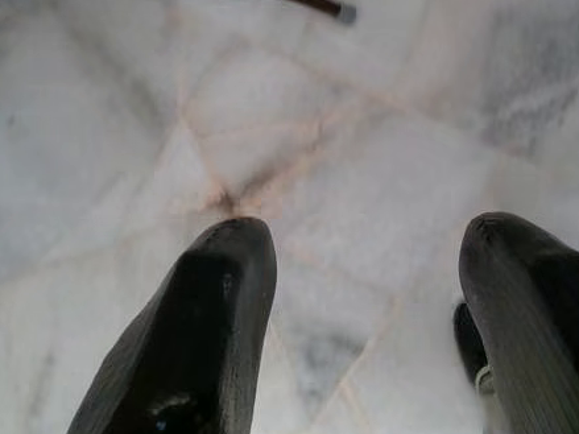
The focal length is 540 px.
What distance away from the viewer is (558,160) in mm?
658

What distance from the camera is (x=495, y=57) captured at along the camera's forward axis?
0.704 m

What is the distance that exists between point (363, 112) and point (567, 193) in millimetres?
284

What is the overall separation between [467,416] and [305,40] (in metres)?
0.546

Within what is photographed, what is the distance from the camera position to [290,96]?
75.5 centimetres

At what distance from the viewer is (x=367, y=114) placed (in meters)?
0.725

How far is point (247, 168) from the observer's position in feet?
2.471

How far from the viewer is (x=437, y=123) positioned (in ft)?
2.302

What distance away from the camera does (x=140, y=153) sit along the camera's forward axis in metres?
0.805

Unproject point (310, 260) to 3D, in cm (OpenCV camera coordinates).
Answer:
(2.9, 5.8, 71.1)

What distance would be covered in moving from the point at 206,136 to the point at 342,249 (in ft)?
0.842

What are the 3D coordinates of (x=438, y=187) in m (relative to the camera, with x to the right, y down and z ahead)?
(0.195, -0.037, 0.687)

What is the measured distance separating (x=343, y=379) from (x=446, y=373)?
0.127 meters

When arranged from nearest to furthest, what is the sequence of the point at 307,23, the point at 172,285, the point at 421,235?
the point at 172,285 → the point at 421,235 → the point at 307,23

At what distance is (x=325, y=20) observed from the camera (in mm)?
770

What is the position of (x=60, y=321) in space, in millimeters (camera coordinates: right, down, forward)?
(-324, 148, 793)

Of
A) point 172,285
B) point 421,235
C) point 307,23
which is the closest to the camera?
point 172,285

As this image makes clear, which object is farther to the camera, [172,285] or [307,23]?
[307,23]

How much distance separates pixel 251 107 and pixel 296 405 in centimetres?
40.6

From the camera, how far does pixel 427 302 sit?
2.195 ft

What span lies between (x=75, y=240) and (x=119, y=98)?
223 millimetres

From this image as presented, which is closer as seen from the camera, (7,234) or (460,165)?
(460,165)
